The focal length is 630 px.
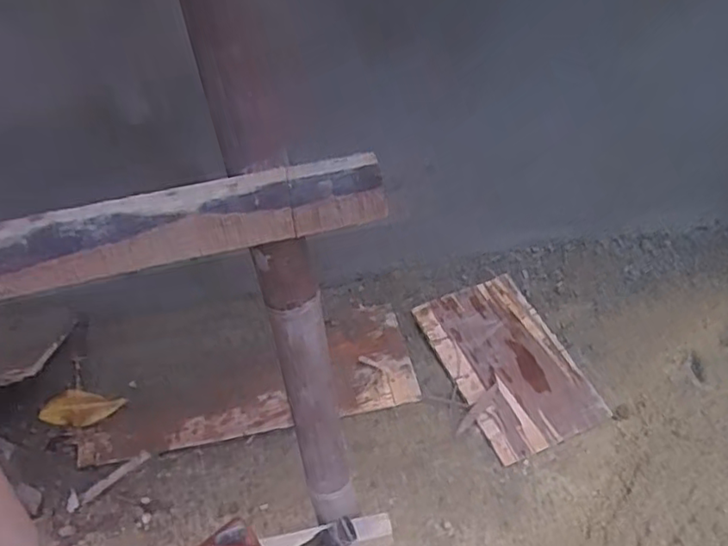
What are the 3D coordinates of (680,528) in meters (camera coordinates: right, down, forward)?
(0.594, 0.480, 1.180)

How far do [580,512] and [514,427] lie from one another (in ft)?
0.712

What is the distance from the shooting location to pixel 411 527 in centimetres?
130.4

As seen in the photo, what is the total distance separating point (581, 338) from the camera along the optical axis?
1598 millimetres

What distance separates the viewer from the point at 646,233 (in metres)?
1.785

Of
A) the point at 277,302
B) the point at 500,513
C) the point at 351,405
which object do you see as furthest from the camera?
the point at 351,405

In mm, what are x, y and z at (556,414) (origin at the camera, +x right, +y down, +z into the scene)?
(439, 324, 1436)

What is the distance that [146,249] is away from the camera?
54.3 cm

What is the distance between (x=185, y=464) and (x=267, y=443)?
18.4 centimetres

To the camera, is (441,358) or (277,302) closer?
(277,302)

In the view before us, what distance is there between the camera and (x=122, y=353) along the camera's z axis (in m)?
1.544

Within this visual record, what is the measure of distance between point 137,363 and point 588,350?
3.673 feet

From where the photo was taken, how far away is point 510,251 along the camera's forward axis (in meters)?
1.727

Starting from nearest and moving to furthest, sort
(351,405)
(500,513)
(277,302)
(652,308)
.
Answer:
1. (277,302)
2. (500,513)
3. (351,405)
4. (652,308)

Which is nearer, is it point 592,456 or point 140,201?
point 140,201

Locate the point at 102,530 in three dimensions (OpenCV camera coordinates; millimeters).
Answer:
(-540, 532, 1300)

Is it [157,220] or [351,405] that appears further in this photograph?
[351,405]

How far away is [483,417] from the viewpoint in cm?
142.9

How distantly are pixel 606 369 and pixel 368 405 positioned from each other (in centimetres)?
59.3

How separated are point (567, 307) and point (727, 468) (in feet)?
1.829

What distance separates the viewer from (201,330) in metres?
1.582

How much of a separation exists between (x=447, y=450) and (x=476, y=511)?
142 millimetres

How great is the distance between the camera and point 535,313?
5.357 ft
